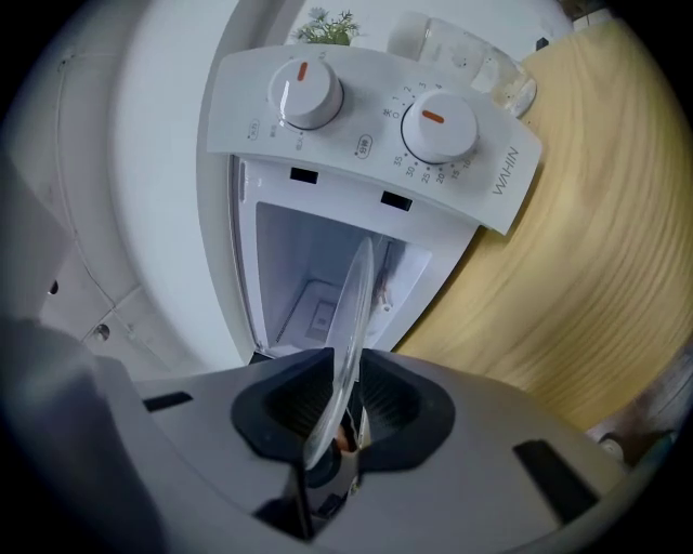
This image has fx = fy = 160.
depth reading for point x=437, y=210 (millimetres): 122
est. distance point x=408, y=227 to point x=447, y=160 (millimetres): 68
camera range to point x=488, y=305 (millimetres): 111
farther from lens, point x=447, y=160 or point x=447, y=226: point x=447, y=226
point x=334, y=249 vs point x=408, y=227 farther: point x=334, y=249
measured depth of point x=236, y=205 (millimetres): 143
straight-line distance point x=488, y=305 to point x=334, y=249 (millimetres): 385
